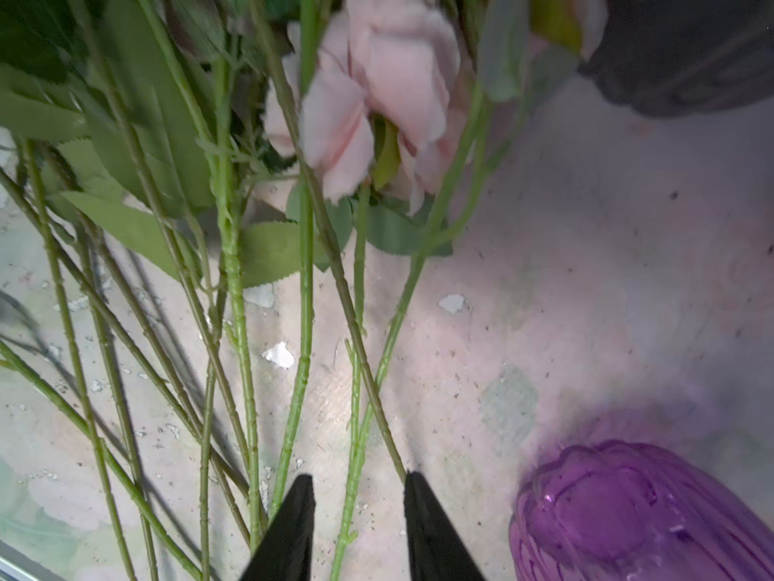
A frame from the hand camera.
- Which of the two gets the smaller horizontal pixel coordinate, the purple vase at x=619, y=513 or the green stem at x=96, y=438?
A: the green stem B: the purple vase
- A: the green stem
- Which direction, as seen by the camera, would carry the purple vase at x=619, y=513 away from the green stem at x=96, y=438 rather than toward it: left or right?
A: left B: right
- B: right
